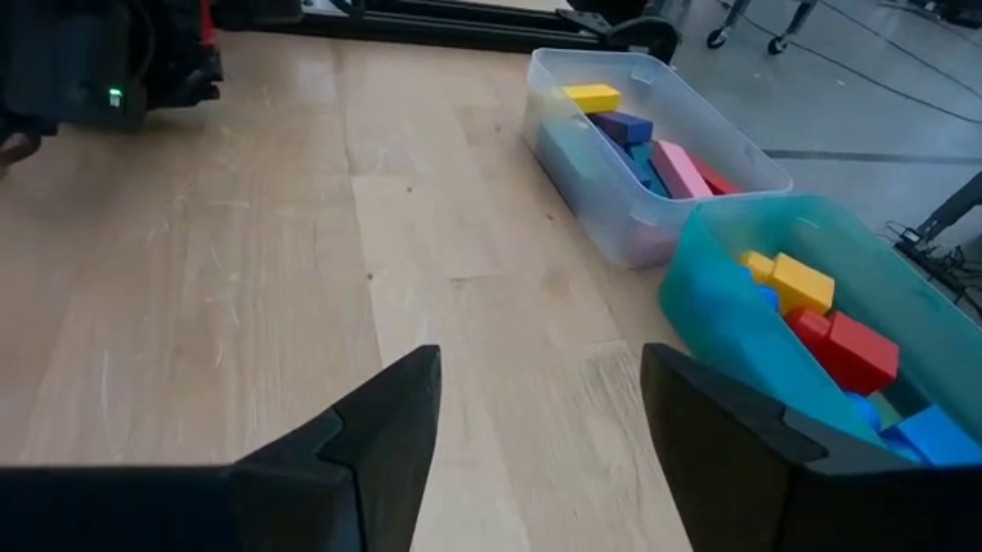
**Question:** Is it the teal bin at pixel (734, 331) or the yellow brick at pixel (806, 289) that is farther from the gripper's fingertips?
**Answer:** yellow brick

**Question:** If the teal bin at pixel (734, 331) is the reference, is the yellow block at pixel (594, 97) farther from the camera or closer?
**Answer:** farther

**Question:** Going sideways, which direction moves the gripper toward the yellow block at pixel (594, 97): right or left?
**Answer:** right

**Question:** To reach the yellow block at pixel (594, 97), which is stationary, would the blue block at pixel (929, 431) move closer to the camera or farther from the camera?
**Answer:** farther

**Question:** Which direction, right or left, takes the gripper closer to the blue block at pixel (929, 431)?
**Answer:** right

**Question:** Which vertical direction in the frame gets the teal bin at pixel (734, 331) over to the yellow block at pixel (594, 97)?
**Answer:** up

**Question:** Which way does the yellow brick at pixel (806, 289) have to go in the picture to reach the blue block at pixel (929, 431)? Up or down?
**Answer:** down

